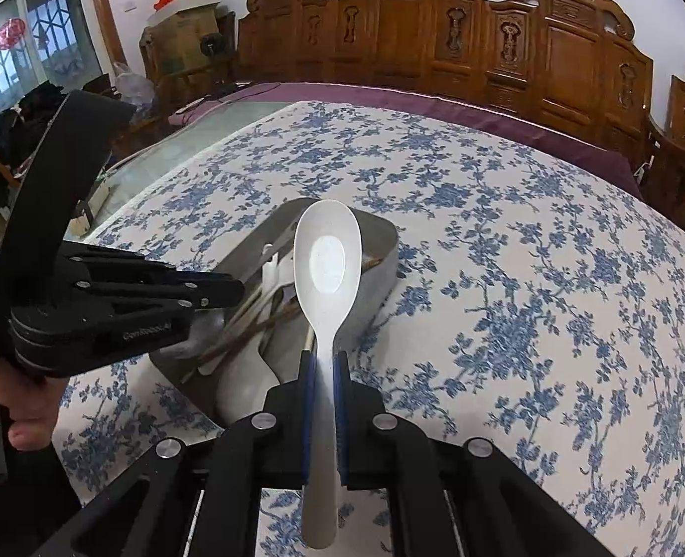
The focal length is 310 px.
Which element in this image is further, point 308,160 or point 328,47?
point 328,47

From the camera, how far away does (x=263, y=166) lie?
1.529ft

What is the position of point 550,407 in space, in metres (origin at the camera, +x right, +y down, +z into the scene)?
(0.169, 0.101, 0.188)

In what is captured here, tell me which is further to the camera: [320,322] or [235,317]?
[235,317]

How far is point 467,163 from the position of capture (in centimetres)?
42.8

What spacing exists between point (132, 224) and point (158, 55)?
1.650m

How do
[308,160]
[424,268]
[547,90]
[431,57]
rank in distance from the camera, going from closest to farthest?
[424,268] → [308,160] → [547,90] → [431,57]

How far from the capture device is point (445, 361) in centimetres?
22.8

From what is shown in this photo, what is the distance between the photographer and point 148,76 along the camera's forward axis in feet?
4.479

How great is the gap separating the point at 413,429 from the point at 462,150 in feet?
1.630

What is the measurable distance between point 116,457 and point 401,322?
0.282 metres

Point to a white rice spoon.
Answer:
(328,269)

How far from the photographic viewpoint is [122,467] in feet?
0.564

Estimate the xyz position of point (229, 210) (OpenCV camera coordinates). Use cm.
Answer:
(-15.3, -9.3, 39.1)

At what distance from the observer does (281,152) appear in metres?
0.498

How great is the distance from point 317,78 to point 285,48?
291 mm

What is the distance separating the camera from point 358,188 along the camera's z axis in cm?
39.5

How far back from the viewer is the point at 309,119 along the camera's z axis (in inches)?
23.50
